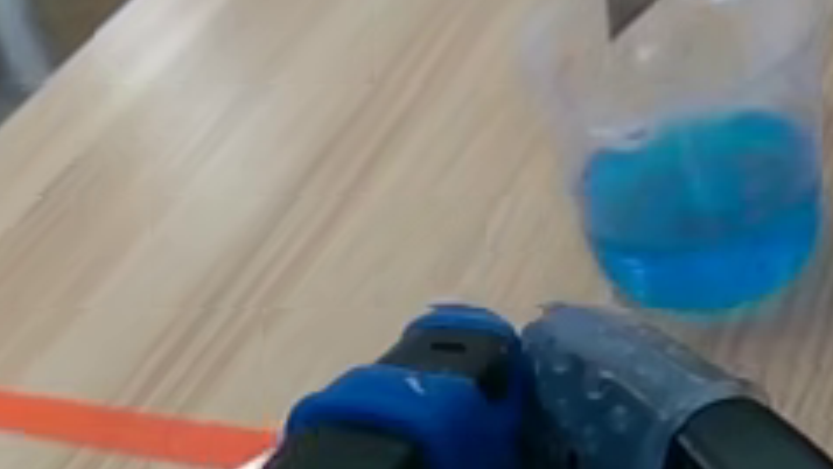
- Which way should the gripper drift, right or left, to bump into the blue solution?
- Right.
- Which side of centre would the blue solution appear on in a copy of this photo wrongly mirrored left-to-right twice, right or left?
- Right.
